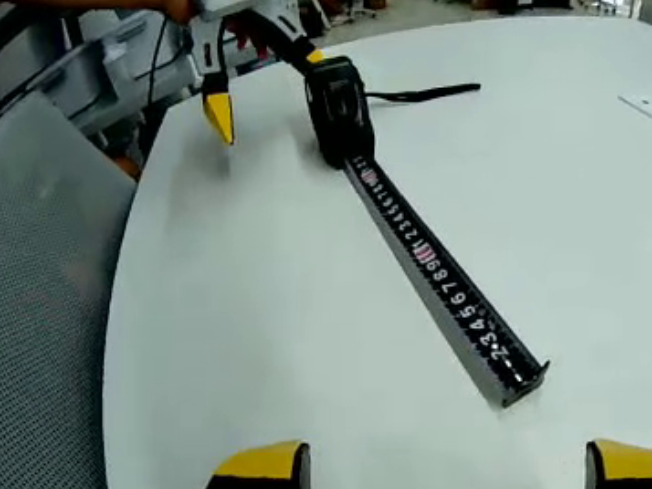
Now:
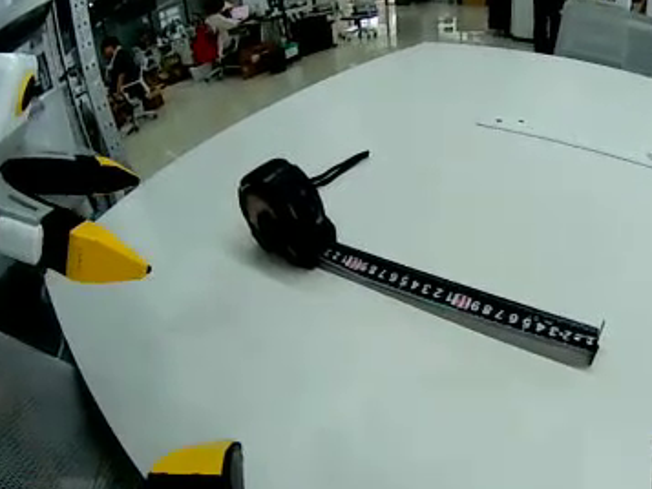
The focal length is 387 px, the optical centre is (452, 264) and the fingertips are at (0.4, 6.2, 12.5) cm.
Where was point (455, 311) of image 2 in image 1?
[411, 261]
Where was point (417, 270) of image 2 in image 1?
[409, 205]
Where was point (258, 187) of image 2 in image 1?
[311, 74]
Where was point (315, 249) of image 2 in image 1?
[345, 151]
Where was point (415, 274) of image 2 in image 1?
[405, 207]
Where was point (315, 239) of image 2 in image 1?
[348, 141]
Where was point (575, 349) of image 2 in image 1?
[494, 378]
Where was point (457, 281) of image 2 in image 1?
[434, 233]
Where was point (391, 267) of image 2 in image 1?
[392, 192]
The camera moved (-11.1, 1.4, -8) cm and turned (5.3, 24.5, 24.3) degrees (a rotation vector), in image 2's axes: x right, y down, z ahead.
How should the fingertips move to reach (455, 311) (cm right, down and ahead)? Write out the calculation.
In image 1: (411, 261)
Lens distortion: small
With the camera's turn undone = (411, 261) rotated by (-5.3, -24.5, -24.3) degrees = (240, 357)
Disparity in x = 240 - 455 = -215 px
Pixels from centre = 240 - 452 = -212 px
Depth = (focal length * move right - pixels from centre * move ahead) / disparity = (387 * (-11.1) - (-212) * (-8)) / (-215) = (-4295.7 - 1696) / (-215) = -5991.7 / (-215) = 27.9 cm
Right of the camera = (x - centre x) * depth / focal length = (455 - 452) * 27.9 / 387 = 0.2 cm
Down from the camera = (y - centre y) * depth / focal length = (311 - 264) * 27.9 / 387 = 3.4 cm
Offset = (right, down, depth) - fingertips = (0.2, 3.4, 27.9) - (0.4, 6.2, 12.5) = (-0.2, -2.8, 15.4) cm
If I closed now, would that point be between the fingertips? no
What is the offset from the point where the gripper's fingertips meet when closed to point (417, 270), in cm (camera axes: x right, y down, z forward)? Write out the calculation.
In image 1: (409, 205)
Lens distortion: small
With the camera's turn undone = (409, 205) rotated by (-5.3, -24.5, -24.3) degrees = (210, 299)
Disparity in x = 210 - 417 = -207 px
Pixels from centre = 210 - 452 = -242 px
Depth = (focal length * move right - pixels from centre * move ahead) / disparity = (387 * (-11.1) - (-242) * (-8)) / (-207) = (-4295.7 - 1936) / (-207) = -6231.7 / (-207) = 30.1 cm
Right of the camera = (x - centre x) * depth / focal length = (417 - 452) * 30.1 / 387 = -2.7 cm
Down from the camera = (y - centre y) * depth / focal length = (270 - 264) * 30.1 / 387 = 0.5 cm
Offset = (right, down, depth) - fingertips = (-2.7, 0.5, 30.1) - (0.4, 6.2, 12.5) = (-3.1, -5.7, 17.6) cm
If I closed now, would that point be between the fingertips? no
